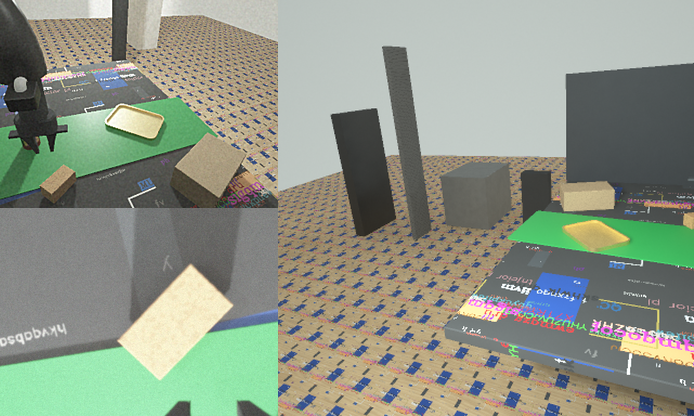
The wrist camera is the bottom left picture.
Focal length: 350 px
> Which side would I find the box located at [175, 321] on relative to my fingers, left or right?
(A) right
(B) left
B
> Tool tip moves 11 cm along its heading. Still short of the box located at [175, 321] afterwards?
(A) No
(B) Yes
A
